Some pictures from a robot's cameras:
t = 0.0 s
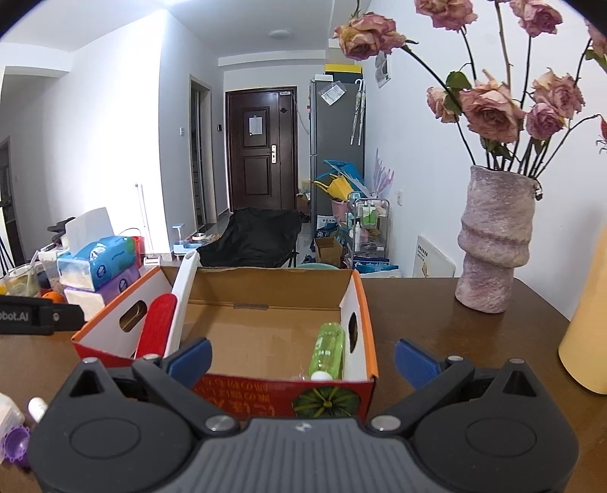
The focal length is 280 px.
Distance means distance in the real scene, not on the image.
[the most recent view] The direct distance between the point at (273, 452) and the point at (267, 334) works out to 34.7 cm.
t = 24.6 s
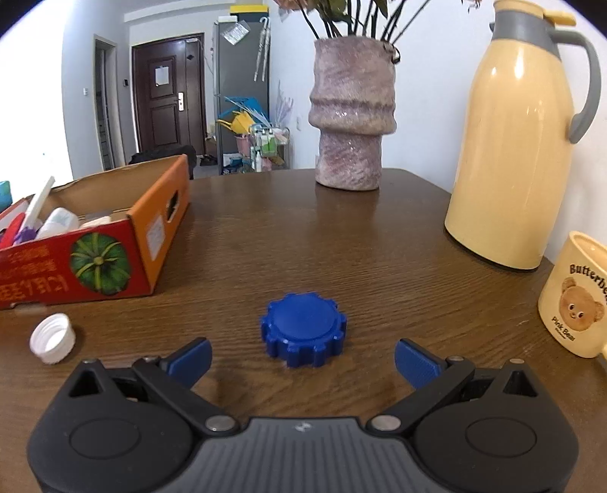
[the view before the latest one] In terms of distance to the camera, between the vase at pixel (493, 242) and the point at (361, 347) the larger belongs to the vase at pixel (493, 242).
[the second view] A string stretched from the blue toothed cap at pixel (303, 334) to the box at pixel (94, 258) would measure 16.8 cm.
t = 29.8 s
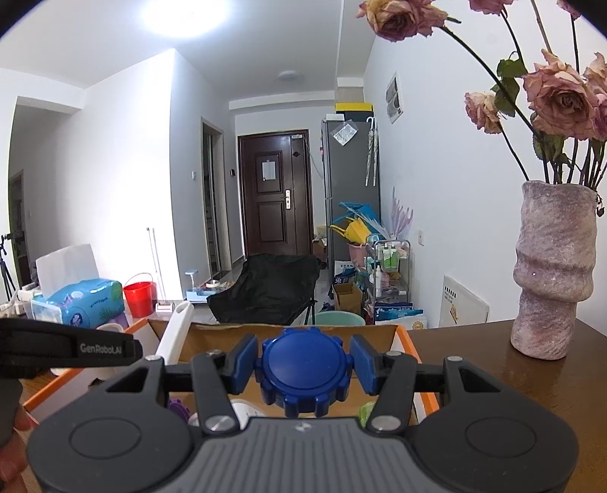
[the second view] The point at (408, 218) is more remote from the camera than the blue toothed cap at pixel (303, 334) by 18.3 cm.
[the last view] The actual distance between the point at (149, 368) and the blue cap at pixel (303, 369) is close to 6.1 cm.
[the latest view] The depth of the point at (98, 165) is 227.4 cm.
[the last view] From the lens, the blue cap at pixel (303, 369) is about 11.1 cm away.
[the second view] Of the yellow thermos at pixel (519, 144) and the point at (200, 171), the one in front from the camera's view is the yellow thermos at pixel (519, 144).
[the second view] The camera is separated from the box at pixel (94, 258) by 17.3 cm.
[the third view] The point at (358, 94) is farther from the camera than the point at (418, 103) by 164.8 cm.
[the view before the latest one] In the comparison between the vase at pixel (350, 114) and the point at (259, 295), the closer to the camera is the point at (259, 295).
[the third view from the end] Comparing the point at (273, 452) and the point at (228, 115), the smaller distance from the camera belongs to the point at (273, 452).
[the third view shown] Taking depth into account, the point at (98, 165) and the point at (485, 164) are 330.3 cm apart.
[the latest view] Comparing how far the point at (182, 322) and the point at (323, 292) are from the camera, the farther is the point at (323, 292).
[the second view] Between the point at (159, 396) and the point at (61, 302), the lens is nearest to the point at (159, 396).
